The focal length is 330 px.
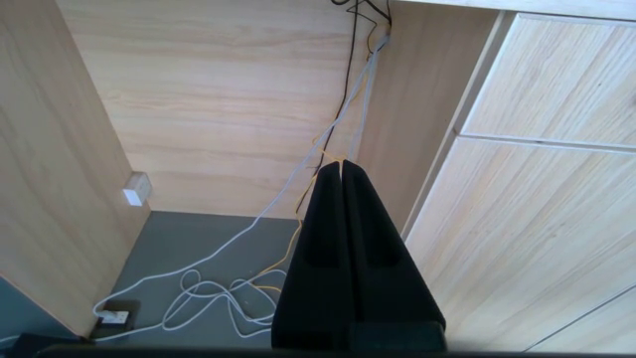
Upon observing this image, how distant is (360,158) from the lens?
96.4 cm

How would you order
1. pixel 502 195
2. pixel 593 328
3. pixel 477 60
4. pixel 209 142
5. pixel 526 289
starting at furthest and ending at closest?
1. pixel 209 142
2. pixel 593 328
3. pixel 526 289
4. pixel 502 195
5. pixel 477 60

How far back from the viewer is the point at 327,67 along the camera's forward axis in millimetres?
824

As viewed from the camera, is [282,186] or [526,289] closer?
[526,289]

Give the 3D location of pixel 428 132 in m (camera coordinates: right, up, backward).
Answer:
(0.144, 0.073, -0.444)

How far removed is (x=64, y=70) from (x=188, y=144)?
1.121 feet

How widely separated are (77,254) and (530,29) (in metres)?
1.068

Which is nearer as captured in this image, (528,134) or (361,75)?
(528,134)

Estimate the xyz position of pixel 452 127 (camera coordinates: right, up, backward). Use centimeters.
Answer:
(15.0, 6.8, -38.0)

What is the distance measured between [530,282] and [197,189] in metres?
0.997

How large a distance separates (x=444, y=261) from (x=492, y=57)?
0.347 metres

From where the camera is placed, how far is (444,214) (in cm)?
46.7

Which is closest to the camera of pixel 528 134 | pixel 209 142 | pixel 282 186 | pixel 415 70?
pixel 528 134

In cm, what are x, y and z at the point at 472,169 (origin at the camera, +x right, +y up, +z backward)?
(18.2, 2.2, -40.2)

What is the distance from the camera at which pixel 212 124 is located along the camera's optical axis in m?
0.967

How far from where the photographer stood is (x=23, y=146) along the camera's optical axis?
70.9 cm

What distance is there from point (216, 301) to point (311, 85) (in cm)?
72.0

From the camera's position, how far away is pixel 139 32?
2.577 ft

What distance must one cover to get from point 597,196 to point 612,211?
0.047m

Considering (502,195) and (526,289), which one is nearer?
(502,195)

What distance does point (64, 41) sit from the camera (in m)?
0.783

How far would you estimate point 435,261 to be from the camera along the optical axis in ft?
1.824

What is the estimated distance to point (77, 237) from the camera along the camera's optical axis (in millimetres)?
888
